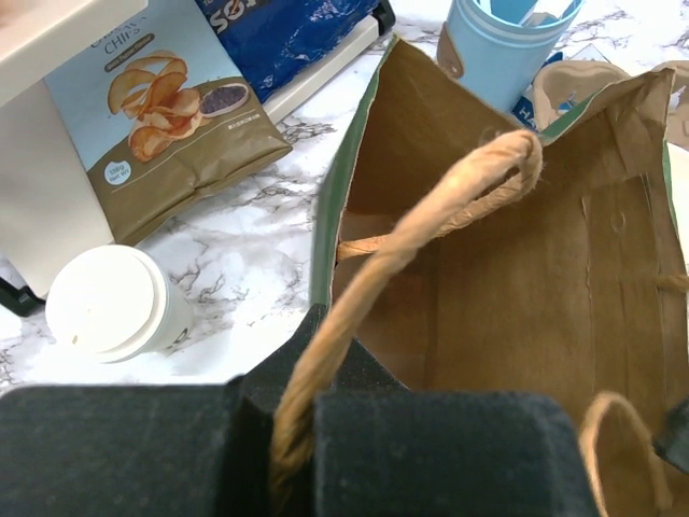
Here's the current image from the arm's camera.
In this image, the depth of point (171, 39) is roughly 422 mm.
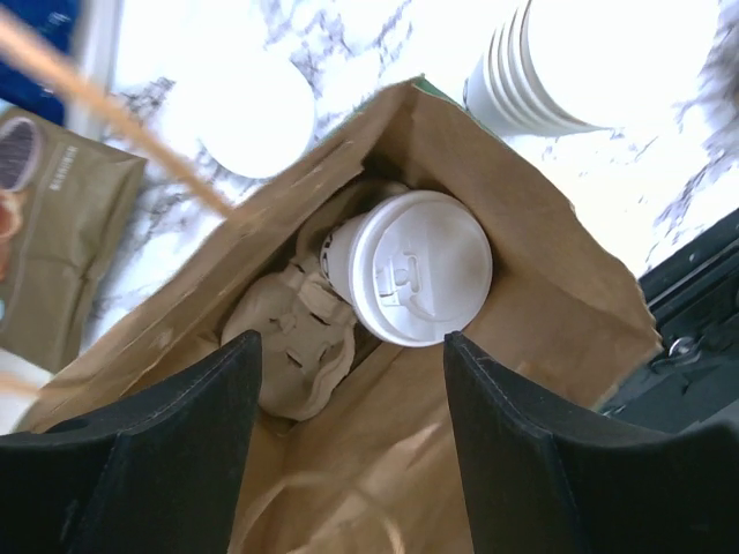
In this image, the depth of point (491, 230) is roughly 243 mm.
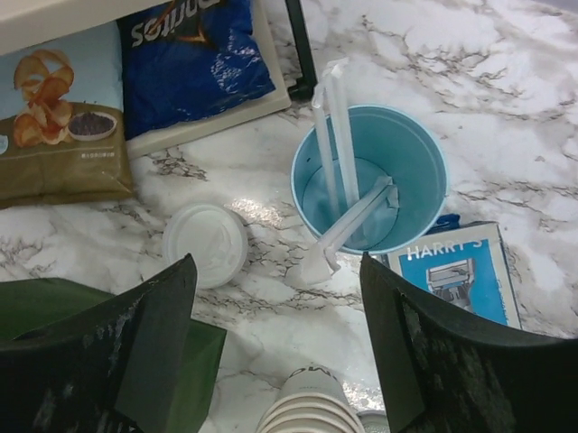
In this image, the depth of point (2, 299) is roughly 279 mm.
